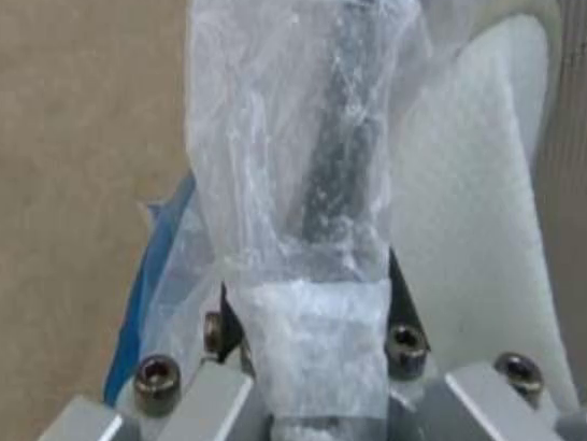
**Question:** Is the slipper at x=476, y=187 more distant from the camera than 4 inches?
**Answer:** Yes.

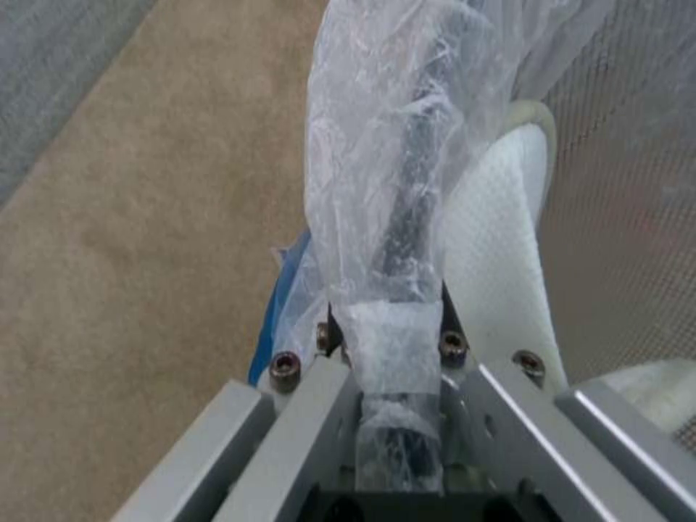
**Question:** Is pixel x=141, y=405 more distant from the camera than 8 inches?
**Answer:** Yes.

